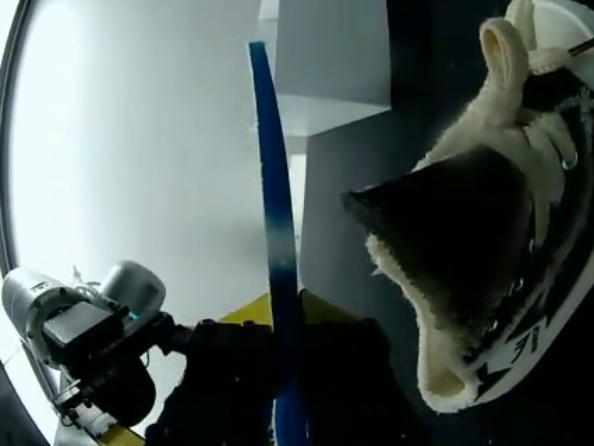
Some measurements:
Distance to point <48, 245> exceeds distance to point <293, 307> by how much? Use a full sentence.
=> Point <48, 245> is more remote from the camera than point <293, 307> by 126.7 centimeters.
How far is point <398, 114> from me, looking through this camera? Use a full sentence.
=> The camera sees point <398, 114> at a depth of 30.1 centimeters.
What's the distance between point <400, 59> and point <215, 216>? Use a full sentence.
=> In the real scene, point <400, 59> and point <215, 216> are separated by 139.3 centimeters, point to point.
